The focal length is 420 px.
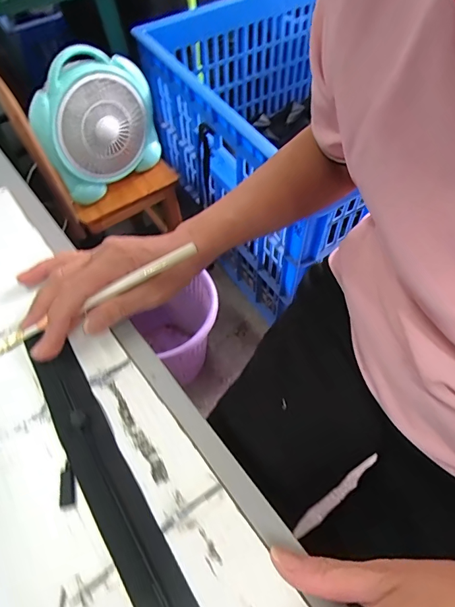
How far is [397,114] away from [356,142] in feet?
0.10

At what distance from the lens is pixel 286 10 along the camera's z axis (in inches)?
41.40

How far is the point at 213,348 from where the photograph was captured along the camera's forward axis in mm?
1147

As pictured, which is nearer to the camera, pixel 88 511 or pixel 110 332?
pixel 88 511

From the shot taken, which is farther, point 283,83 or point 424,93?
point 283,83

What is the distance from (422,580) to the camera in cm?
21.4

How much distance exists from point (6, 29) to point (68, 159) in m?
0.58

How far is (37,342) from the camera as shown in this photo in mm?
314

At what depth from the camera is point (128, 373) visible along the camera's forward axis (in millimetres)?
314

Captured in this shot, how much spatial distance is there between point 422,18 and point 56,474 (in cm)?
33.2

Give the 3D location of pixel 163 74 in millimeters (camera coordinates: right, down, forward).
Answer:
(-139, -501, 908)

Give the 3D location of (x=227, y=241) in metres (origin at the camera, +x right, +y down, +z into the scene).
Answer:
(0.000, -0.059, 0.394)

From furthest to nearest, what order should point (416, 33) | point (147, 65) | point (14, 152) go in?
point (14, 152), point (147, 65), point (416, 33)

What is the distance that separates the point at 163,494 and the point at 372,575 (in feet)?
0.43

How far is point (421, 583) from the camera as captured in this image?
213 millimetres

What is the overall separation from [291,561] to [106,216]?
738mm

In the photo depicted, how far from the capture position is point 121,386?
309 millimetres

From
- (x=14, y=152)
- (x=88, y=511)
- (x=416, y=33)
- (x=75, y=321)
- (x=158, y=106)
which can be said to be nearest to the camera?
(x=416, y=33)

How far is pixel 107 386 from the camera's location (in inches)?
12.18

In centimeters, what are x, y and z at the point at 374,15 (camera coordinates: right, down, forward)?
(7.6, -14.9, 21.5)

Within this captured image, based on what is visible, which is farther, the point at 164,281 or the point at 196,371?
the point at 196,371

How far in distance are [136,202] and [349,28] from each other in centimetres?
68.9

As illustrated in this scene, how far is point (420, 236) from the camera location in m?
0.25
